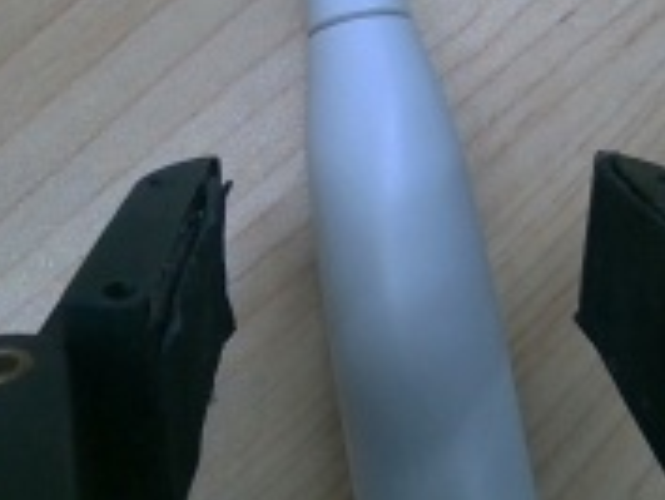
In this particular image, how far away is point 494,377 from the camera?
4.43 inches

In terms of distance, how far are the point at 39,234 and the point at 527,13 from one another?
0.089 m

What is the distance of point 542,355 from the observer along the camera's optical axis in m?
0.131

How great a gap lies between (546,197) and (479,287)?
0.026 meters

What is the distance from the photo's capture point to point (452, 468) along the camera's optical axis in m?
0.109

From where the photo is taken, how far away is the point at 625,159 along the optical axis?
91 mm

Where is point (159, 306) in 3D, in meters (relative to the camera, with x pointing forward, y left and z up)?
(0.074, 0.016, -0.005)

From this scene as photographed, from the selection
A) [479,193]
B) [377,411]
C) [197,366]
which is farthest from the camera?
[479,193]

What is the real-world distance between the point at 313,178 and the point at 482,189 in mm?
30

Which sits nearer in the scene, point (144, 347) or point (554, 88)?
point (144, 347)

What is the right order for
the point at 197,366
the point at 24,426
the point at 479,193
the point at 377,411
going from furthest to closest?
1. the point at 479,193
2. the point at 377,411
3. the point at 197,366
4. the point at 24,426

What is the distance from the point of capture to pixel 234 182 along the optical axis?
133 mm

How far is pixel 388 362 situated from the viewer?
0.111 metres

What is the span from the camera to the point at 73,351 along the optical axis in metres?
0.072

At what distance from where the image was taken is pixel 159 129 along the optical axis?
0.440ft

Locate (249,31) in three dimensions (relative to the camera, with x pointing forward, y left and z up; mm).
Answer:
(134, 14, 37)

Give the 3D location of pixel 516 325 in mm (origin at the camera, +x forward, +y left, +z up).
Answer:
(131, -29, -12)

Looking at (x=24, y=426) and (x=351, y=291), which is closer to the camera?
(x=24, y=426)

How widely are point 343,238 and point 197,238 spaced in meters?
0.034

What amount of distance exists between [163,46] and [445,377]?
71mm

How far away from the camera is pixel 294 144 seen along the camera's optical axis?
0.133 meters

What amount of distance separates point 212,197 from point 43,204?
0.176 ft
